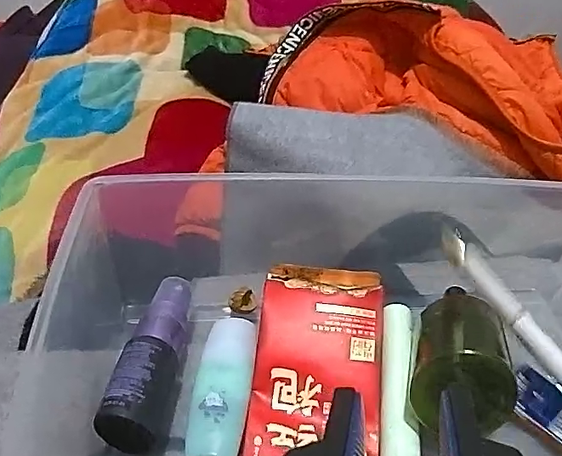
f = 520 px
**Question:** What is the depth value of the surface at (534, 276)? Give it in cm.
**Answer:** 27.1 cm

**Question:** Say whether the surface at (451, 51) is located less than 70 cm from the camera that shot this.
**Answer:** yes

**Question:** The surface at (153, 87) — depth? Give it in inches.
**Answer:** 22.8 in

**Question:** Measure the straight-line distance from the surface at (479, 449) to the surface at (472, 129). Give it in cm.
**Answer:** 39.7 cm

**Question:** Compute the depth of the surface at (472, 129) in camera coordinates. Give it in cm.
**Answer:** 43.6 cm

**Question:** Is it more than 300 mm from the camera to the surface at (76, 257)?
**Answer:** no

